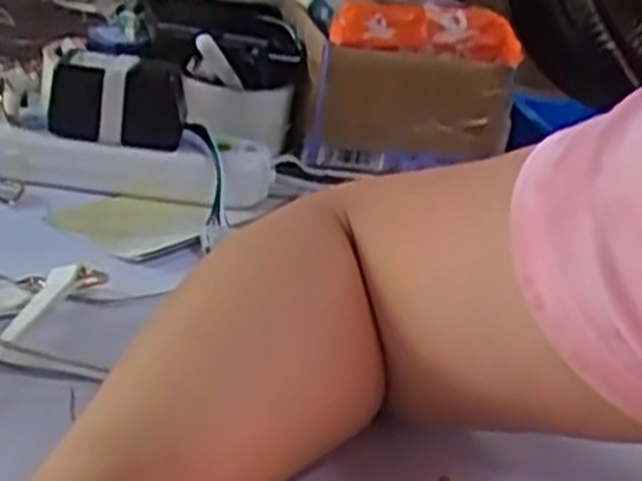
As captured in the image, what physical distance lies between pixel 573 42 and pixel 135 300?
65.2 centimetres

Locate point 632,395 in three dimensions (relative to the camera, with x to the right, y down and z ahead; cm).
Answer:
(9.5, 4.7, 29.6)

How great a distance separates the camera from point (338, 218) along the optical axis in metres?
0.370

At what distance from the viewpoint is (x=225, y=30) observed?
67.2 cm

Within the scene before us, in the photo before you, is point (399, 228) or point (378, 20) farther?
point (378, 20)

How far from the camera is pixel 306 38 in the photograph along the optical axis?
66.0cm

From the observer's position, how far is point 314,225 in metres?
0.367

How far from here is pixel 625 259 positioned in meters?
0.278

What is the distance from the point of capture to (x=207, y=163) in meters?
0.555

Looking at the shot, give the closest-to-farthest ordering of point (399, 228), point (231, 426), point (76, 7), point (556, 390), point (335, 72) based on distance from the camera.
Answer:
1. point (231, 426)
2. point (556, 390)
3. point (399, 228)
4. point (335, 72)
5. point (76, 7)

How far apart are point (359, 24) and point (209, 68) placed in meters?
0.102

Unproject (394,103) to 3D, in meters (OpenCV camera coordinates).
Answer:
(0.049, -0.092, 0.647)

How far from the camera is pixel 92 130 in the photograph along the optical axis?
54.4cm

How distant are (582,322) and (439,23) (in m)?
0.383

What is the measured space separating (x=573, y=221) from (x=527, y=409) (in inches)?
3.15

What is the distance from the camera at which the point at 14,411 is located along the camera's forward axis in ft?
1.207

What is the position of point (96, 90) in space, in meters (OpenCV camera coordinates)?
(-0.124, -0.083, 0.525)

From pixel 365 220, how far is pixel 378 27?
29.2cm

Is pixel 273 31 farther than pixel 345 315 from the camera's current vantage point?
Yes

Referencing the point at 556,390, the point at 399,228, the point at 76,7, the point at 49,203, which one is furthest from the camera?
the point at 76,7

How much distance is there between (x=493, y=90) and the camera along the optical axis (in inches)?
25.28

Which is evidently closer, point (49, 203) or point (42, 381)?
point (42, 381)

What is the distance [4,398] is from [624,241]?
23.6 cm
